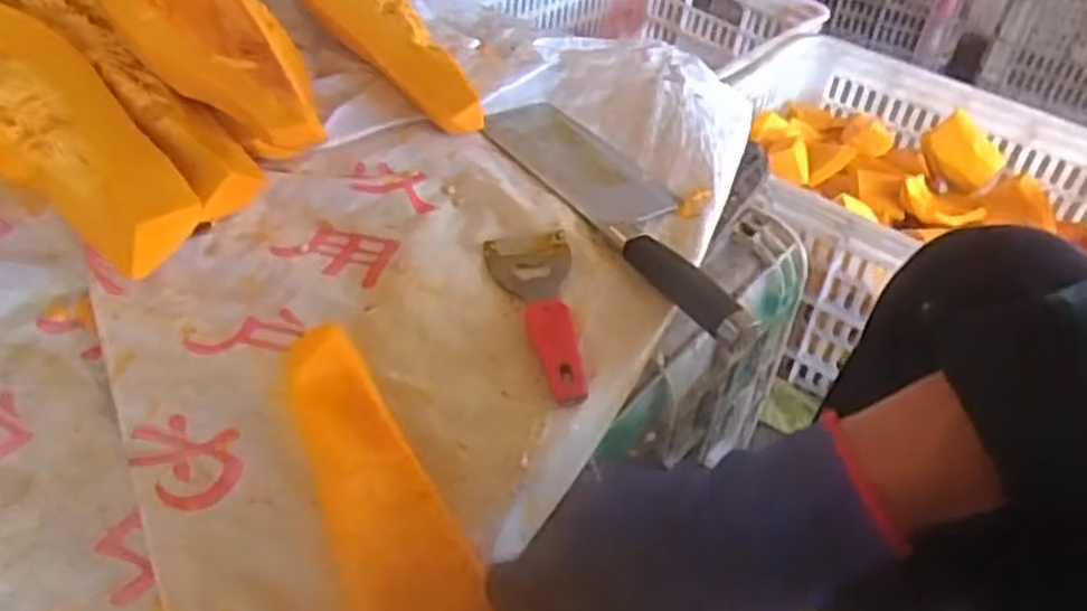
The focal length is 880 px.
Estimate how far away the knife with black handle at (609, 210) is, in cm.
67.6
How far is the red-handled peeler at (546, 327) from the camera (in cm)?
57.5
